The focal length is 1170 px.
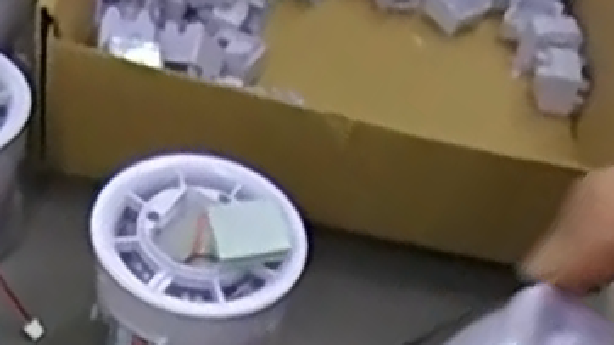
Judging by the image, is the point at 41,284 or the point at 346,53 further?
the point at 346,53

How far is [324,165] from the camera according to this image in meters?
0.37

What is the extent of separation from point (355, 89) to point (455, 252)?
0.12m

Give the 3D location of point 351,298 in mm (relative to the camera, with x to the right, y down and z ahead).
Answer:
(14, 40, 386)

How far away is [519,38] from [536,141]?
0.05 meters

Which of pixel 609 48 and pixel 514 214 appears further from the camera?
pixel 609 48

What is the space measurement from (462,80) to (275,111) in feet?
0.48

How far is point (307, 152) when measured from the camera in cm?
36.4

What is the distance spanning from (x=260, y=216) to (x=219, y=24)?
0.14 metres

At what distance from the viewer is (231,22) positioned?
445mm

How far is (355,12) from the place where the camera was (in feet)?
1.62

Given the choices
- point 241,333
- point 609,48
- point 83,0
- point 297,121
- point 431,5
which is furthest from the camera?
point 431,5

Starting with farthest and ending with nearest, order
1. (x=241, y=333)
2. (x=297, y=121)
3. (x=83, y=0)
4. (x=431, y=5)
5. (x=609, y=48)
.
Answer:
1. (x=431, y=5)
2. (x=609, y=48)
3. (x=83, y=0)
4. (x=297, y=121)
5. (x=241, y=333)

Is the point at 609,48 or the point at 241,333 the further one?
the point at 609,48

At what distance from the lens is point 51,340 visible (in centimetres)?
34.6

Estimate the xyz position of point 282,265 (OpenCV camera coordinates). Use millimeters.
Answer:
(-7, 25, 313)

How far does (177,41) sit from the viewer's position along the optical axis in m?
0.40

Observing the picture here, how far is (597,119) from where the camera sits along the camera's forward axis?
0.45 m

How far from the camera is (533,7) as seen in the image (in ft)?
1.62

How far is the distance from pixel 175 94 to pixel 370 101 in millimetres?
143

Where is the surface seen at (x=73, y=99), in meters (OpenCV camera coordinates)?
(-0.074, -0.023, 0.366)

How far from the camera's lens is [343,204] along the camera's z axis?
38.1cm
